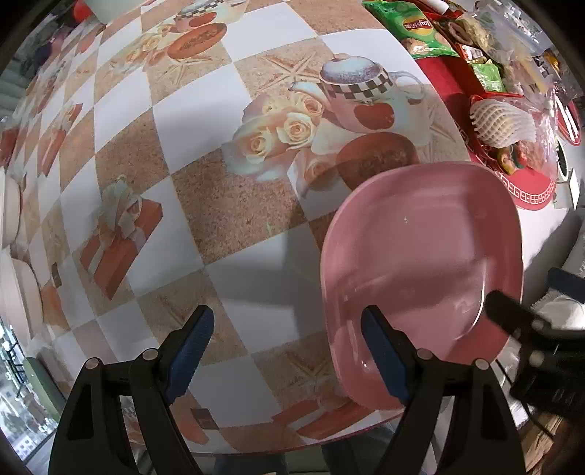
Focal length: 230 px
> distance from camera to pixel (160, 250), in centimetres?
Somewhere near 12.6 centimetres.
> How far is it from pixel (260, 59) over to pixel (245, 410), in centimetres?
Close to 25.2 centimetres.
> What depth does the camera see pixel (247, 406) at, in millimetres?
Estimated at 138 millimetres.
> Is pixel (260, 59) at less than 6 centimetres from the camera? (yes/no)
no
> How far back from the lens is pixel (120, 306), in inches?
Close to 5.2 inches.
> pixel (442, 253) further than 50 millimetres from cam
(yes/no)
yes
